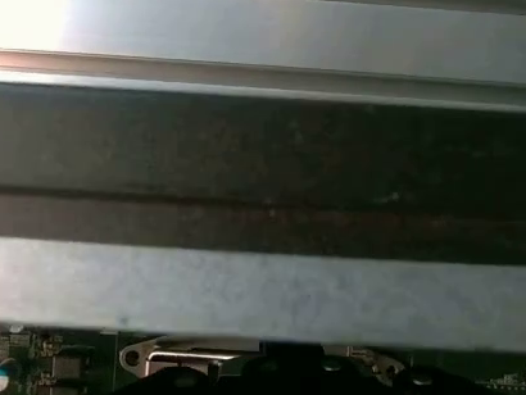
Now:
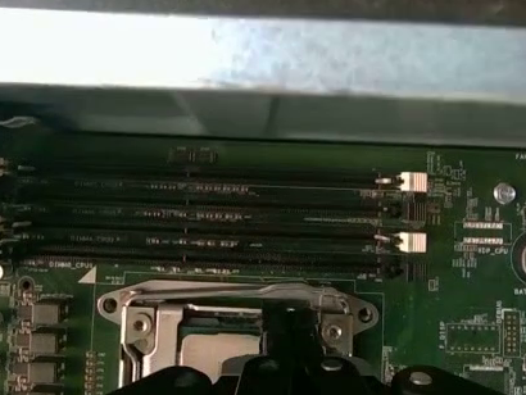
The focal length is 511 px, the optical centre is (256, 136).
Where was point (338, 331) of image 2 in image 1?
hidden
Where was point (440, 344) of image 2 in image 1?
out of view
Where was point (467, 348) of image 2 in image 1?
out of view
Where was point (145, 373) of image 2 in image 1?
out of view
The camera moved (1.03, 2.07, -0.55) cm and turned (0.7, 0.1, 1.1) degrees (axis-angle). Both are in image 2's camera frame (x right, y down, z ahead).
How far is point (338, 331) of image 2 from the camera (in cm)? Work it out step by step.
Same point in image 1: hidden, so can't triangulate
Depth by eye ≈ 18.1 cm
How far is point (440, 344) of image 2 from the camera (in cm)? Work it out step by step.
Same point in image 1: out of view, so can't triangulate
Depth by eye ≈ 18.7 cm
